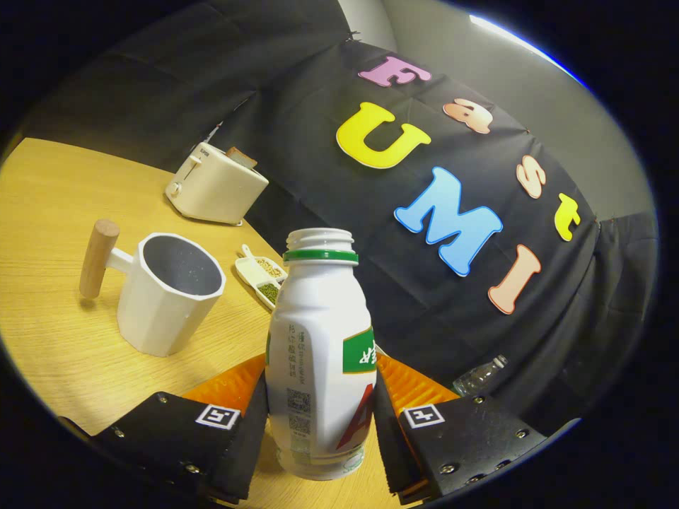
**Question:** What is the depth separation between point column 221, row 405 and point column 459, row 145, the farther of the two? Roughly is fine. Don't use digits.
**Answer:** sixty-four centimetres

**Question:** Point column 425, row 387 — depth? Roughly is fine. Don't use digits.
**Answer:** nine centimetres

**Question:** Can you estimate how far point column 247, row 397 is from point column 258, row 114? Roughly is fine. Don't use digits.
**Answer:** one hundred fifteen centimetres

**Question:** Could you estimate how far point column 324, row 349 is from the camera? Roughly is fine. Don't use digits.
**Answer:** nine centimetres

